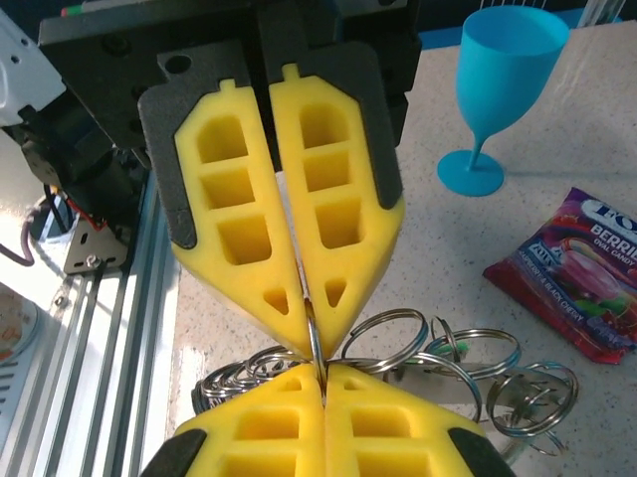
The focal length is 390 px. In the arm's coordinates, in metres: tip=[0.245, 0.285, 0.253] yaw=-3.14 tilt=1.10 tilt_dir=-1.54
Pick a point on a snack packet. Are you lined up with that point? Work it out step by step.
Snack packet: pixel (571, 273)
Spot straight below the gripper: (325, 387)
Offset right in the picture ~ 0.206 m
Offset up in the picture ~ 0.153 m
Picture right, in the arm's axes = (cos(yaw), sin(yaw)) = (cos(-3.14), sin(-3.14)) = (-1.000, -0.002)
Picture up, in the arm's axes = (-sin(yaw), cos(yaw)) = (0.002, -1.000)
Move = offset right * picture right + offset up * picture up = 0.206 * (-1.000, -0.002) + 0.153 * (0.002, -1.000) = (-0.206, -0.153) m
New position = tip + move = (0.245, 0.285) + (-0.206, -0.153) = (0.039, 0.132) m
Distance to move = sqrt((-0.206)**2 + (-0.153)**2) = 0.257 m
Lined up (within 0.02 m)? 0.257 >= 0.02, so no
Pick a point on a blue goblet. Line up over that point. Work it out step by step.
Blue goblet: pixel (512, 44)
Spot straight below the gripper: (325, 387)
Offset right in the picture ~ 0.171 m
Offset up in the picture ~ 0.333 m
Picture right, in the arm's axes = (cos(yaw), sin(yaw)) = (cos(-3.14), sin(-3.14)) = (-1.000, -0.002)
Picture up, in the arm's axes = (-sin(yaw), cos(yaw)) = (0.002, -1.000)
Move = offset right * picture right + offset up * picture up = 0.171 * (-1.000, -0.002) + 0.333 * (0.002, -1.000) = (-0.170, -0.333) m
New position = tip + move = (0.245, 0.285) + (-0.170, -0.333) = (0.075, -0.048) m
Distance to move = sqrt((-0.170)**2 + (-0.333)**2) = 0.374 m
Lined up before moving (within 0.02 m)? 0.374 >= 0.02, so no
